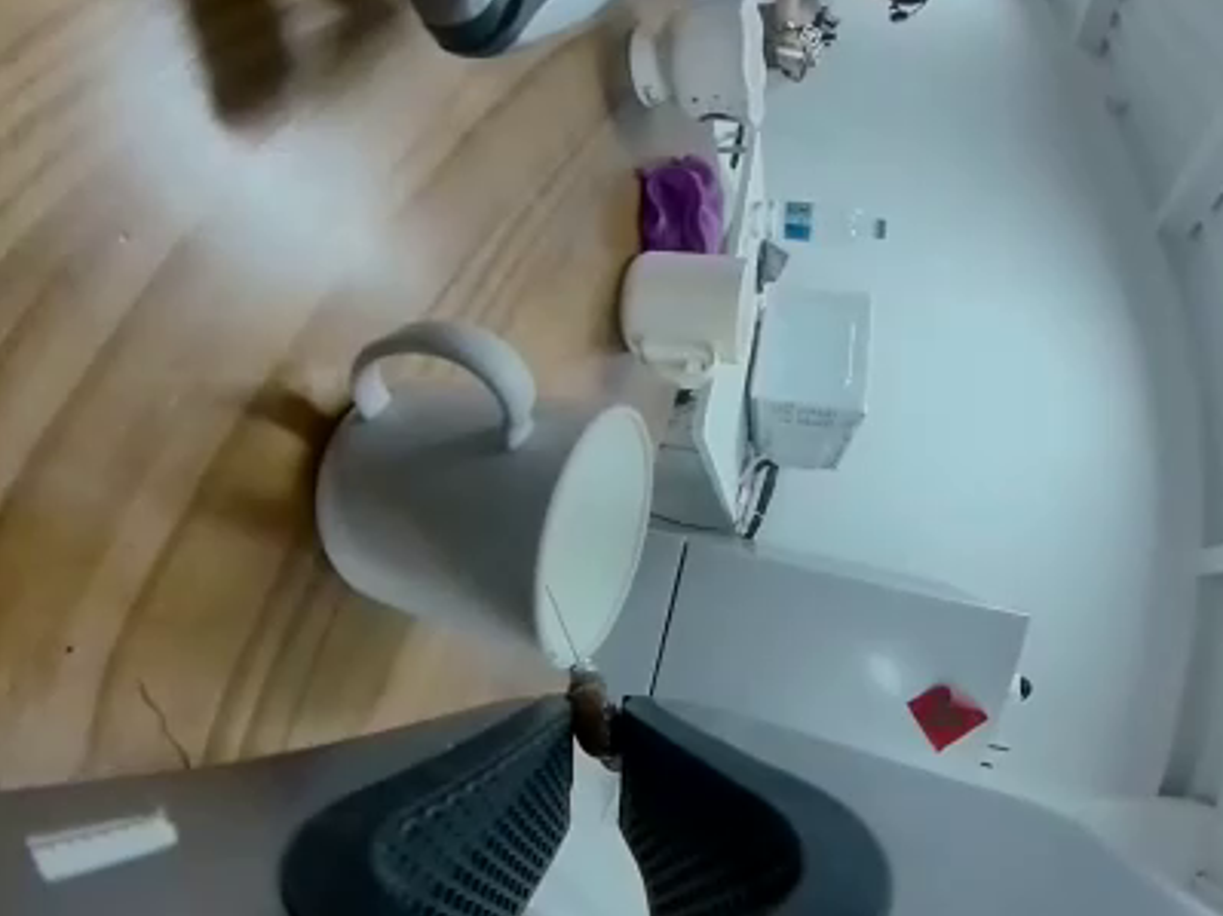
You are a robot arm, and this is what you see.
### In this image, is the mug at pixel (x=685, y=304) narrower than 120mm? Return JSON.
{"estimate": true}

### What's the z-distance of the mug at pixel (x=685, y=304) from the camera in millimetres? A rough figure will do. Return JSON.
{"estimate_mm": 315}

